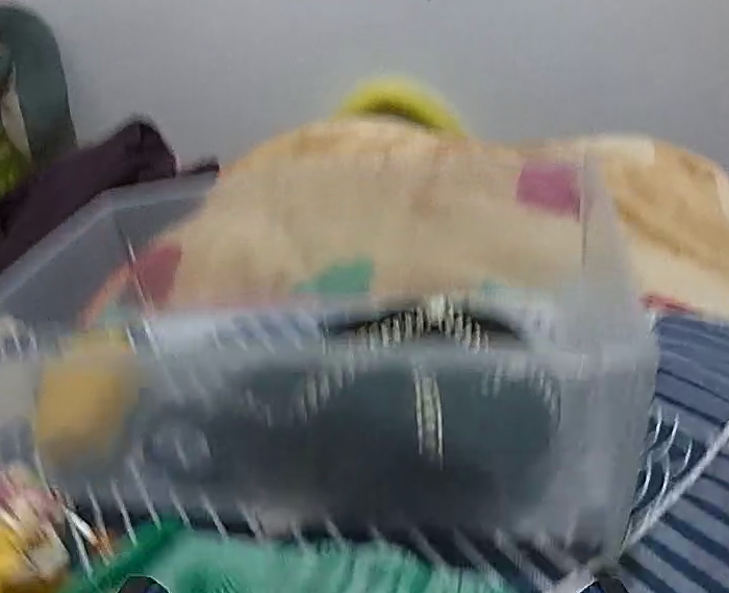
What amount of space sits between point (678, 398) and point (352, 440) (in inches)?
5.03

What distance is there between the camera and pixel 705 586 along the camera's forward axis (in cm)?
15.3

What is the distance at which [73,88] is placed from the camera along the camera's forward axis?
5.353 feet

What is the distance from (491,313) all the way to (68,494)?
18.2cm

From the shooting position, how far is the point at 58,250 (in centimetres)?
29.2

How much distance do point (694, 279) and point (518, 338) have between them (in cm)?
43.3

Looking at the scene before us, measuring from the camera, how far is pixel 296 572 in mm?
146

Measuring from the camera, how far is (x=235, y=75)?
5.054ft

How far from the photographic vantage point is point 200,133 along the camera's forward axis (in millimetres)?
1637

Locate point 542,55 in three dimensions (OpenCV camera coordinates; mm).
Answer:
(393, -563, 1364)

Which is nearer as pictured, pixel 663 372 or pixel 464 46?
pixel 663 372

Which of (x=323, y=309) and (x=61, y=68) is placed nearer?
(x=323, y=309)

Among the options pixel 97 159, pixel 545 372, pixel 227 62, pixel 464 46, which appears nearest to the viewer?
pixel 545 372

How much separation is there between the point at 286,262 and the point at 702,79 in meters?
1.346

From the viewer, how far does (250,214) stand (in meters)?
0.323

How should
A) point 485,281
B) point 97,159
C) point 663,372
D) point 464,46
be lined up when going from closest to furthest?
point 663,372 < point 485,281 < point 97,159 < point 464,46

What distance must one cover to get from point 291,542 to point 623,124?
1432mm

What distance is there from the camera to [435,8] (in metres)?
1.367

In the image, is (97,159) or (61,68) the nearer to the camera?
(97,159)

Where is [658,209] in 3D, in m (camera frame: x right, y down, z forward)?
(0.327, -0.109, 0.671)

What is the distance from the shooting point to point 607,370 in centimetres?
14.1

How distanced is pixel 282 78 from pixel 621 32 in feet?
2.615

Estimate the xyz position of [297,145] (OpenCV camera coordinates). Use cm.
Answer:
(-8.7, -20.1, 83.4)
